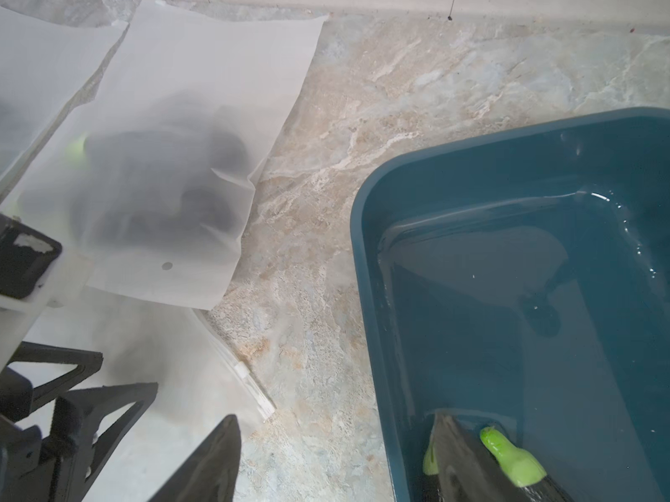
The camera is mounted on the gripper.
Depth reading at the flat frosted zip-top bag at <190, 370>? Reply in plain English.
23.7 centimeters, roughly.

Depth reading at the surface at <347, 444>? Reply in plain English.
20.7 centimeters, roughly.

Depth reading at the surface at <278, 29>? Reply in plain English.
35.9 centimeters, roughly.

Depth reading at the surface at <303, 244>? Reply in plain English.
26.4 centimeters, roughly.

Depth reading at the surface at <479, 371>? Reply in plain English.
21.3 centimeters, roughly.

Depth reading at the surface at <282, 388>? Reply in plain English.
22.5 centimeters, roughly.

